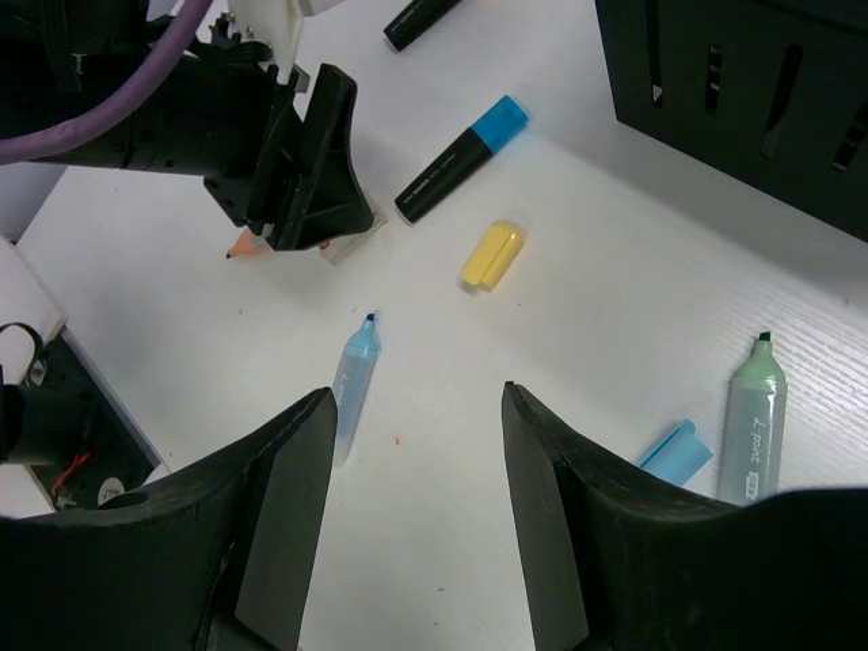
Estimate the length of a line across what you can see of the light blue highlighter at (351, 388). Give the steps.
Actual size: about 2.2 cm
Edges: (334, 383), (367, 393)
Size in the image = sqrt((367 - 334)^2 + (393 - 383)^2) = 34 px
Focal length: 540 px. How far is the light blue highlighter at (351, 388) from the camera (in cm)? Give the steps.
Distance = focal length * actual size / size in the image = 540 * 2.2 / 34 = 34.9 cm
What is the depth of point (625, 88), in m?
0.295
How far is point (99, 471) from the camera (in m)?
0.444
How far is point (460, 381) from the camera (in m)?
0.335
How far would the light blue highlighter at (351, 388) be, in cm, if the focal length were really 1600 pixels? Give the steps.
Distance = focal length * actual size / size in the image = 1600 * 2.2 / 34 = 103.5 cm
